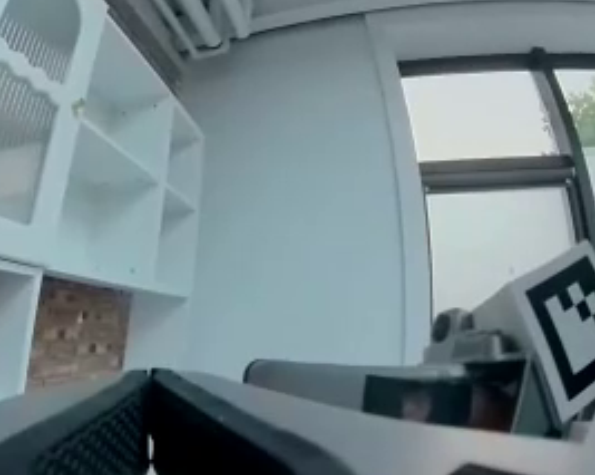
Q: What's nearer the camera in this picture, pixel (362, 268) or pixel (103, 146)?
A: That's pixel (103, 146).
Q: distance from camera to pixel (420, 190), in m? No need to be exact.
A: 1.4 m.
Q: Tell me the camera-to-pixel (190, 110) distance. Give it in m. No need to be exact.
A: It's roughly 1.6 m from the lens.
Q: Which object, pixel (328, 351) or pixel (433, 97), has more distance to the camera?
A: Pixel (433, 97) lies farther out.
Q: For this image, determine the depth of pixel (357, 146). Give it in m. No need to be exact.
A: 1.5 m or so.
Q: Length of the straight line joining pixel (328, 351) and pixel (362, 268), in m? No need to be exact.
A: Approximately 0.3 m.
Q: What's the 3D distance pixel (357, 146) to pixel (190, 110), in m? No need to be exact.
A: 0.8 m
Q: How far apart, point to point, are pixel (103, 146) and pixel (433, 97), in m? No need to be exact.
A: 1.8 m
